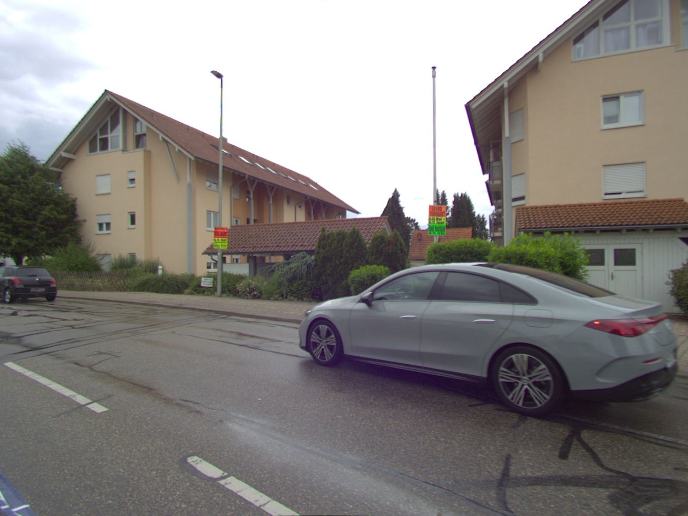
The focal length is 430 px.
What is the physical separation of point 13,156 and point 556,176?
3333cm

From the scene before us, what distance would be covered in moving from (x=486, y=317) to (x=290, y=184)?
36789 millimetres

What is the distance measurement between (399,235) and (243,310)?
5769 millimetres

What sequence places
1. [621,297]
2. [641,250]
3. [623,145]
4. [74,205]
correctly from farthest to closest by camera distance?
[74,205]
[623,145]
[641,250]
[621,297]

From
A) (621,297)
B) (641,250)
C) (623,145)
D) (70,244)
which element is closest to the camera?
(621,297)

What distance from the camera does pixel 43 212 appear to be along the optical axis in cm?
2698

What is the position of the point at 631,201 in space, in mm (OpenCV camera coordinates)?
(9482, -1823, 14610)

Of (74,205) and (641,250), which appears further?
(74,205)

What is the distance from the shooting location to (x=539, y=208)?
1550 centimetres

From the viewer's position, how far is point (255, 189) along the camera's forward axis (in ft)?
121

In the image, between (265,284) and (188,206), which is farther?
(188,206)

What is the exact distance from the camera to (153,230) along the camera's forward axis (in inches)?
1140

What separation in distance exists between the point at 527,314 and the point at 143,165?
29538 mm

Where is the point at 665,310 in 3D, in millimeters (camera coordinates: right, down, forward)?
(2599, 410, 3593)

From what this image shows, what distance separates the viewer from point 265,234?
822 inches

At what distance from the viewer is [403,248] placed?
14.7 metres

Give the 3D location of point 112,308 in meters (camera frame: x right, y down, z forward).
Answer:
(-7.83, 1.66, 14.17)

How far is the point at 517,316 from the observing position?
4208 millimetres

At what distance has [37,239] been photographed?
1075 inches

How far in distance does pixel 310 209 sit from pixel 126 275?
85.0 feet

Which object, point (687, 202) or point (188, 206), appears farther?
point (188, 206)

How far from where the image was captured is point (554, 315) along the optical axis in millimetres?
4005

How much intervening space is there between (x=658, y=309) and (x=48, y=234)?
33179 mm
